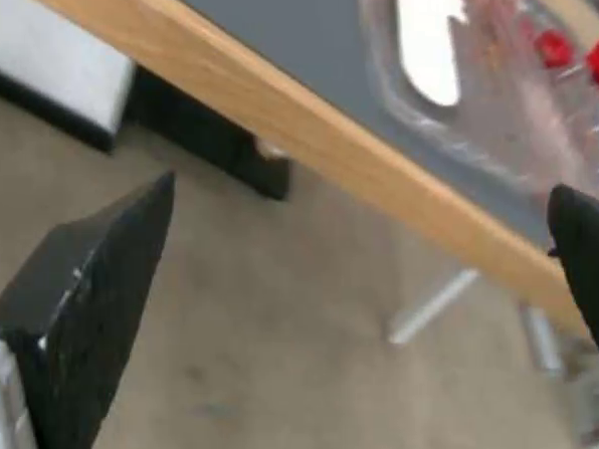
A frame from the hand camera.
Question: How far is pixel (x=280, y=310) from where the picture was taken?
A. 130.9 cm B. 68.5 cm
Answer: A. 130.9 cm

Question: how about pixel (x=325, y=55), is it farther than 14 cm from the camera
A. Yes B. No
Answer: A. Yes

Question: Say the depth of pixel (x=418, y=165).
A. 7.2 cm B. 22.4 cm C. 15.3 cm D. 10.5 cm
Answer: B. 22.4 cm

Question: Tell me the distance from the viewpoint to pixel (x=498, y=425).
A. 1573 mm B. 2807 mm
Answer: A. 1573 mm

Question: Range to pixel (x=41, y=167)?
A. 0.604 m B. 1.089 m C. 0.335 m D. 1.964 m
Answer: B. 1.089 m

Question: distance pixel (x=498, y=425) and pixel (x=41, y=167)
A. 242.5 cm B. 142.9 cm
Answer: B. 142.9 cm

